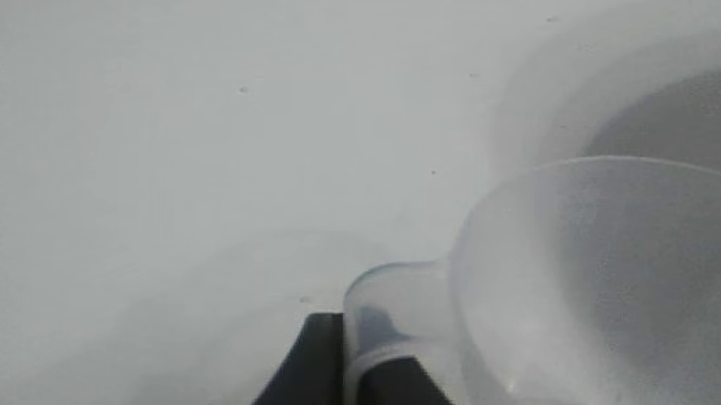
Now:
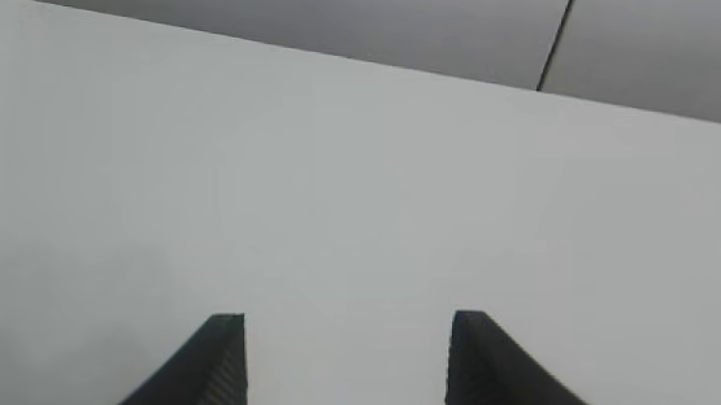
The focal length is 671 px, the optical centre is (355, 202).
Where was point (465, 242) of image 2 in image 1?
[160, 153]
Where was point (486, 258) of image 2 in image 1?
[187, 163]
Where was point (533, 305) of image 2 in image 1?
[246, 193]
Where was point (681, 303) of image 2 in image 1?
[413, 127]
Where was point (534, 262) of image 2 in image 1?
[244, 146]
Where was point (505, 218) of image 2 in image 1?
[206, 111]
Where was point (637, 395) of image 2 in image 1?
[373, 244]
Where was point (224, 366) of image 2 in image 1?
on the gripper
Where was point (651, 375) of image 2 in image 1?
[387, 217]
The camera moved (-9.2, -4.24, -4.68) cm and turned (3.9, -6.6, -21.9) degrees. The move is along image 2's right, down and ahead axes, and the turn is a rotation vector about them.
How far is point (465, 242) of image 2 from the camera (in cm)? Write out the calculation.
In image 1: (160, 153)
Lens distortion: small
Without the rotation = (160, 153) rotated by (-3.9, 6.6, 21.9) degrees = (263, 146)
Disparity in x = 263 - 465 = -202 px
Pixels from centre = 263 - 355 = -92 px
Depth = (focal length × move right - pixels from centre × move ahead) / disparity = (671 × (-9.2) - (-92) × (-4.68)) / (-202) = (-6173.2 - 430.56) / (-202) = -6603.76 / (-202) = 32.7 cm
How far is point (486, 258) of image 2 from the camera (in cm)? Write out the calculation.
In image 1: (187, 163)
Lens distortion: small
Without the rotation = (187, 163) rotated by (-3.9, 6.6, 21.9) degrees = (283, 164)
Disparity in x = 283 - 486 = -203 px
Pixels from centre = 283 - 355 = -72 px
Depth = (focal length × move right - pixels from centre × move ahead) / disparity = (671 × (-9.2) - (-72) × (-4.68)) / (-203) = (-6173.2 - 336.96) / (-203) = -6510.16 / (-203) = 32.1 cm
